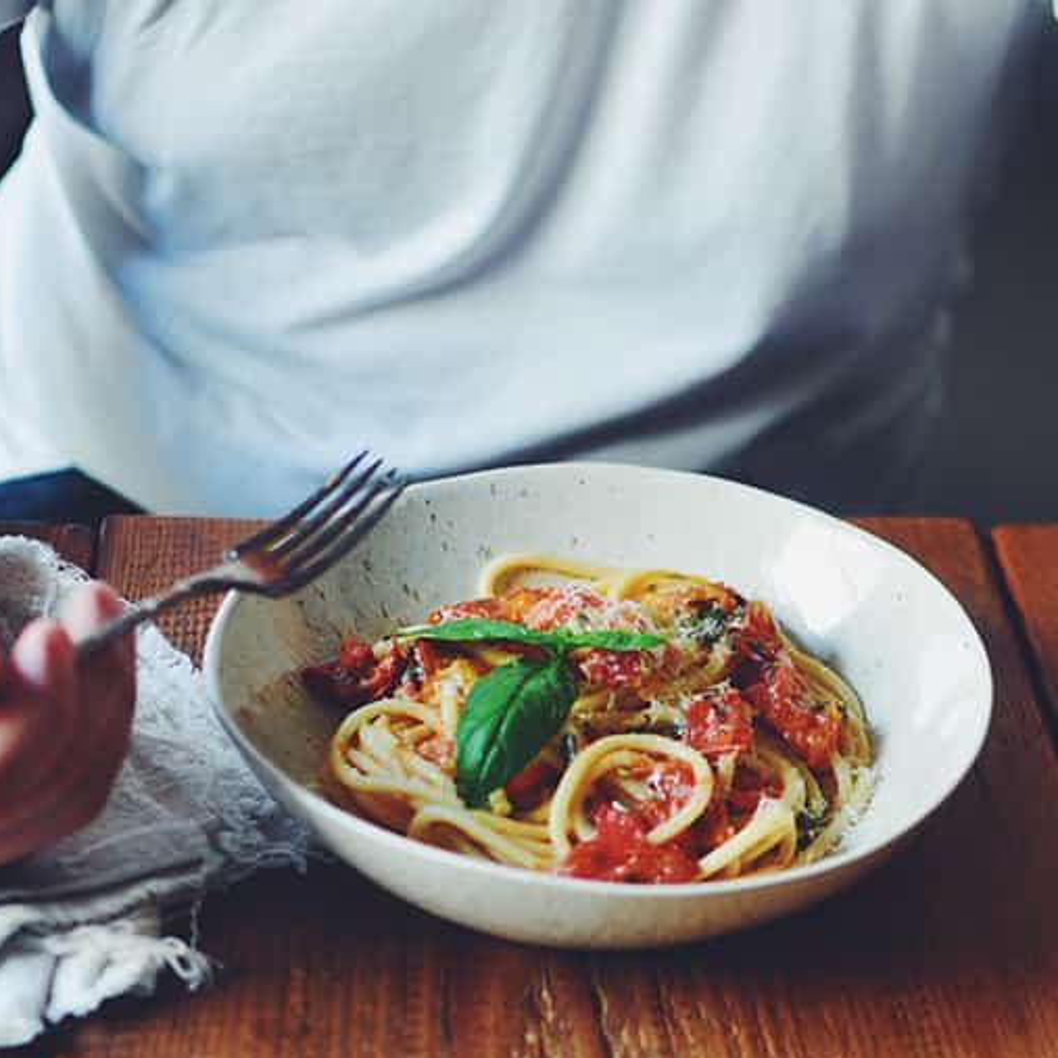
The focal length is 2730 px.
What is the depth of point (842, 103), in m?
0.875
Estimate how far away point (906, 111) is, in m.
0.890
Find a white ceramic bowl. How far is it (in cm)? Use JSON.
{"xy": [656, 533], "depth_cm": 84.4}
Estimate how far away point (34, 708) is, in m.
0.635
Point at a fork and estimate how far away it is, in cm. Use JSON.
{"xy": [236, 568], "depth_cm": 74.9}
